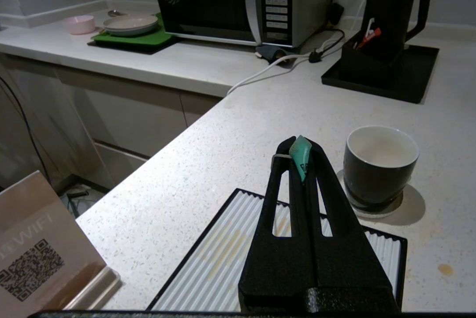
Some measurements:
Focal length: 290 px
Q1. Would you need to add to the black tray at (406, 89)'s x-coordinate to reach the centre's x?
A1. no

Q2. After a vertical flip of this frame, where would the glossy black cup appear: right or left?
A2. right

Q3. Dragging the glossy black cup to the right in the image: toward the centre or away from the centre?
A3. away from the centre

